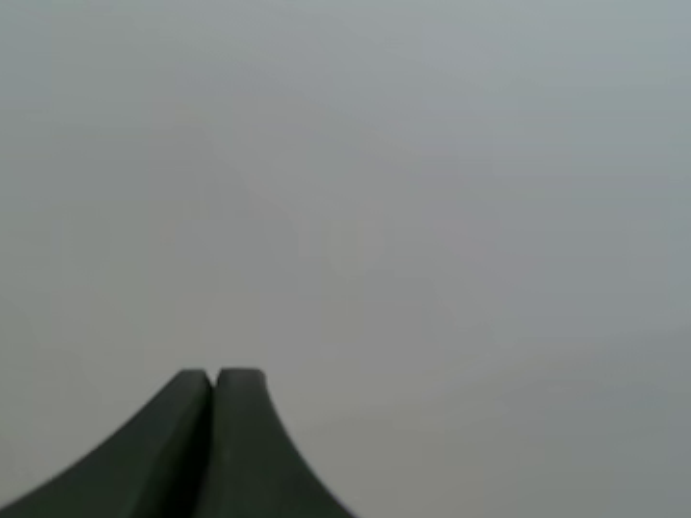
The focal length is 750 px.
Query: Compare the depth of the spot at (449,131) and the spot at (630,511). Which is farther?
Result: the spot at (630,511)
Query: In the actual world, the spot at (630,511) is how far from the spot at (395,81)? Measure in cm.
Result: ~25.2 centimetres
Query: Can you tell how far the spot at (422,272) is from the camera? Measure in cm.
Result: ~35.2 centimetres
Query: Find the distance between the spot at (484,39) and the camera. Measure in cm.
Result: ~30.7 centimetres
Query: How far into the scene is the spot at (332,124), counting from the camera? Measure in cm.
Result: ~32.6 centimetres
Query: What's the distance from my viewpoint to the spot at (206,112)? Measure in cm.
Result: ~32.7 centimetres
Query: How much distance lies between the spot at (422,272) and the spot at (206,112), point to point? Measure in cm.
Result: ~12.3 centimetres
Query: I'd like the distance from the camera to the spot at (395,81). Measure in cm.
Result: ~31.6 centimetres
